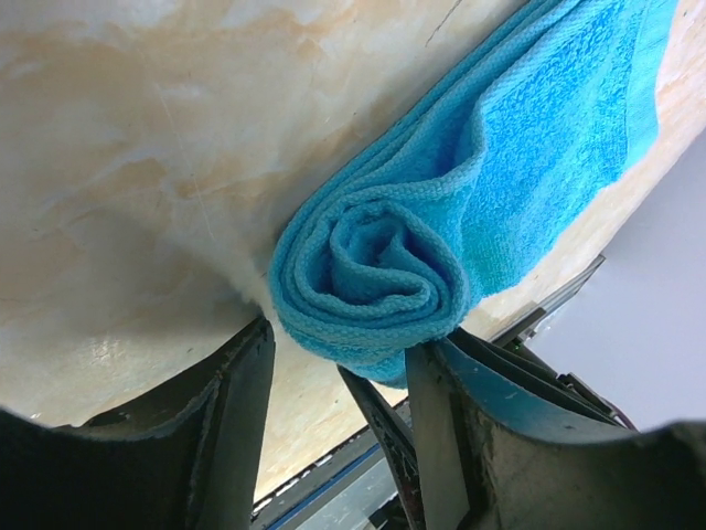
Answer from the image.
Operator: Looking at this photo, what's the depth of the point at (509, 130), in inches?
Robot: 5.7
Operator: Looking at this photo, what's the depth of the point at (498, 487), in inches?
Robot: 2.5
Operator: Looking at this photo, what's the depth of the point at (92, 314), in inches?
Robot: 3.8
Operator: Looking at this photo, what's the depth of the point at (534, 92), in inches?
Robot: 5.5
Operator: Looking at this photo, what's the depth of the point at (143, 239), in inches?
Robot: 3.7
